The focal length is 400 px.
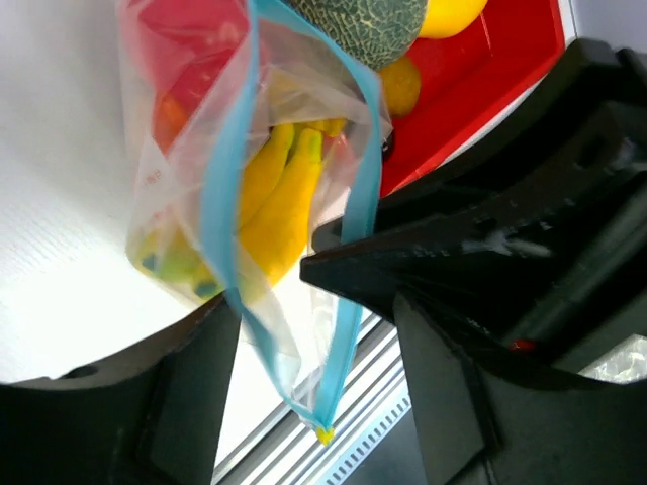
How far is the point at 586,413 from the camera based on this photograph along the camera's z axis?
4.6 centimetres

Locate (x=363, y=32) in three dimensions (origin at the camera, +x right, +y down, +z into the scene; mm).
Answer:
(25, -139, 255)

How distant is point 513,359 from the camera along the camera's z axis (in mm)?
82

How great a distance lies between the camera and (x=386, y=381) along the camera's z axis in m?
0.509

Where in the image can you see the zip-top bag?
(283, 202)

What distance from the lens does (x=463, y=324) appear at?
0.346 ft

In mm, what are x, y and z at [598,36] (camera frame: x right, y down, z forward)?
(407, -311, 579)

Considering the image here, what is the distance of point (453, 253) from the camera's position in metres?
0.124

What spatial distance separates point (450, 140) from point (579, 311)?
0.272 m

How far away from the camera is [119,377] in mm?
66

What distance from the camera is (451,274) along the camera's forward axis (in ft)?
0.450

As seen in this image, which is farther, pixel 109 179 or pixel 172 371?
pixel 109 179

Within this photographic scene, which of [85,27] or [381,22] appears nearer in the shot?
[381,22]

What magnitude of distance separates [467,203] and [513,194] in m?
0.029

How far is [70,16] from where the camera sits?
269mm

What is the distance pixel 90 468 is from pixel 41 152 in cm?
29.5

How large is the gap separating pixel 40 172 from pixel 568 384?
1.106 feet
